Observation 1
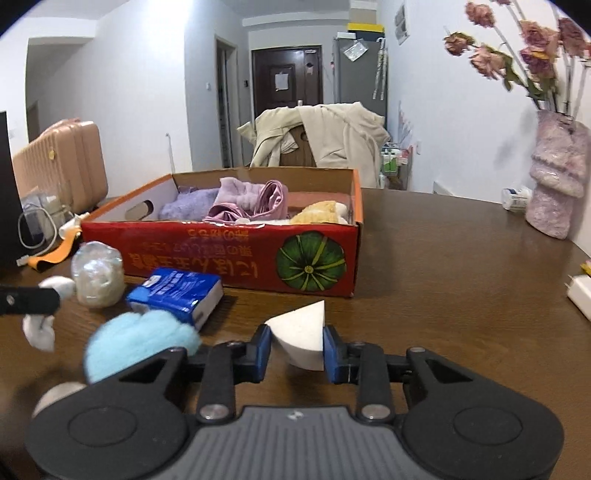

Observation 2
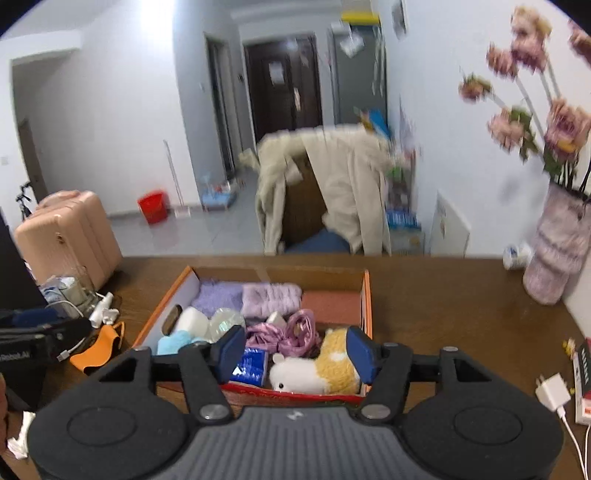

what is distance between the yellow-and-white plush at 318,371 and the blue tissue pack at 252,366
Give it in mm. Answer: About 89 mm.
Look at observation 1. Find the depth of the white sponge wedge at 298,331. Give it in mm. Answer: 135 mm from the camera.
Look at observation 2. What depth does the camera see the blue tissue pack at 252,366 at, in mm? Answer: I'd say 342 mm.
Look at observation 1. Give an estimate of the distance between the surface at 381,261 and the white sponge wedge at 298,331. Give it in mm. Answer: Roughly 185 mm in a straight line.
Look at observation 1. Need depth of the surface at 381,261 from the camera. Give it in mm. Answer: It's 292 mm away.
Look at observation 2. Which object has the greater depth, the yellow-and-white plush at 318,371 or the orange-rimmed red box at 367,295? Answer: The orange-rimmed red box, it's more distant.
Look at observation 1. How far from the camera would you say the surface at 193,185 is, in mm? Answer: I'd estimate 442 mm.
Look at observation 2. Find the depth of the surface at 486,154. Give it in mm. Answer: Somewhere near 732 mm.
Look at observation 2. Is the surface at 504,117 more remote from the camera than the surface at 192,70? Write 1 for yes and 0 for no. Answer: 0
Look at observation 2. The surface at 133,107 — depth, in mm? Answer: Looks like 2099 mm.
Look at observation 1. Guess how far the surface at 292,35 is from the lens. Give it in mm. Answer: It's about 3261 mm away.
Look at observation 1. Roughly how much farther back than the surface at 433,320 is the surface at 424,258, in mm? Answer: Looks like 85 mm.
